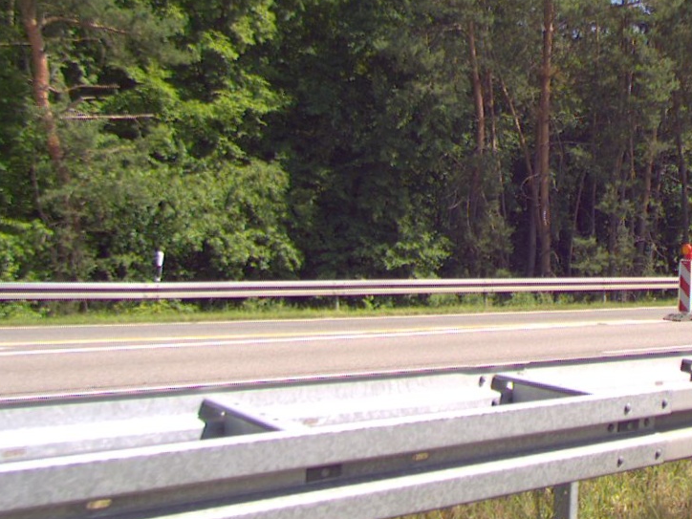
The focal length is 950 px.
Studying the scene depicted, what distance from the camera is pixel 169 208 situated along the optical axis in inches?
993

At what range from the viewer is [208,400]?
25.4ft

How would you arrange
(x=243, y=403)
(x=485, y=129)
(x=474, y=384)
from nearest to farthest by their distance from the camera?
(x=243, y=403), (x=474, y=384), (x=485, y=129)

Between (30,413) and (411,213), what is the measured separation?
23088 mm

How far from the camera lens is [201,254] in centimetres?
2905

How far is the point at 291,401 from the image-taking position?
7.59 meters

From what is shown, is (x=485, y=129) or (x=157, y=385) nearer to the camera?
(x=157, y=385)

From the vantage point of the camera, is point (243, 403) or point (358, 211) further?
point (358, 211)

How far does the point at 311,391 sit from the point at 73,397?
6.08 ft

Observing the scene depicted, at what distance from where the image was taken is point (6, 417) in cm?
693

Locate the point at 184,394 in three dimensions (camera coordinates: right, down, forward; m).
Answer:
(-1.28, 1.06, 8.03)

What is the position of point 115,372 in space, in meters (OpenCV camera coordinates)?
(-2.21, 1.07, 9.75)

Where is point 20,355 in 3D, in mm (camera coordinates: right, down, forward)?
(-3617, 1039, 11434)

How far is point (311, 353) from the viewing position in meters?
11.7

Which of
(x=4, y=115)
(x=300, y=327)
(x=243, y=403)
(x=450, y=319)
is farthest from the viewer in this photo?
(x=4, y=115)

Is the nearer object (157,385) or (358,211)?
(157,385)

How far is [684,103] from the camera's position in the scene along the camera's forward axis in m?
34.9

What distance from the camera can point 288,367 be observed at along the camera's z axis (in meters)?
10.1

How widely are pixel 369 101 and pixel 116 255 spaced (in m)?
10.9

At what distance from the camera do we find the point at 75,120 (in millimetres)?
25621

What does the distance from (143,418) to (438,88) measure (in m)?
20.7

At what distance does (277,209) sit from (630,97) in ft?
38.9

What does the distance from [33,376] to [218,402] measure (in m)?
2.70
